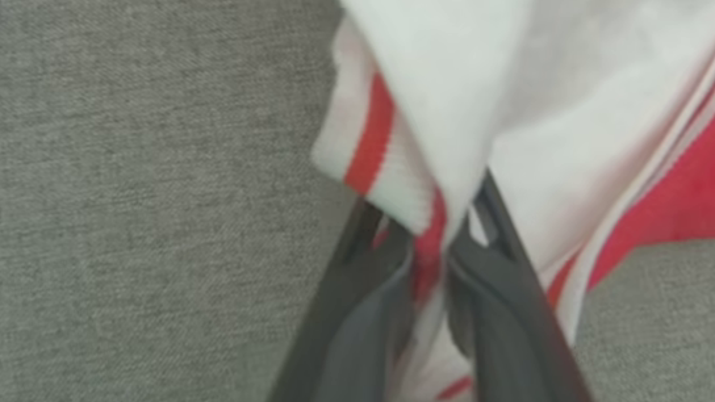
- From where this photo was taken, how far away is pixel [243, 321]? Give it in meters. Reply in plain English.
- Close to 0.152 m.
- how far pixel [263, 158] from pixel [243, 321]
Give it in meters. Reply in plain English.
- Close to 0.038 m.
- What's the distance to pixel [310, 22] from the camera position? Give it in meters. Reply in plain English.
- 0.155 m, roughly.
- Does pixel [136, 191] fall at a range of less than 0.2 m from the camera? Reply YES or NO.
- YES
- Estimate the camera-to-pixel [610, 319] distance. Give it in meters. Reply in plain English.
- 0.160 m, roughly.
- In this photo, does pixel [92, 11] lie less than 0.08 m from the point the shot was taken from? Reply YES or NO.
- NO
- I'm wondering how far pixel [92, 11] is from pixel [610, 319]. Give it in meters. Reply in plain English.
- Just about 0.147 m.
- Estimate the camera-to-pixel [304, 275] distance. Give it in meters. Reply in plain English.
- Close to 0.154 m.
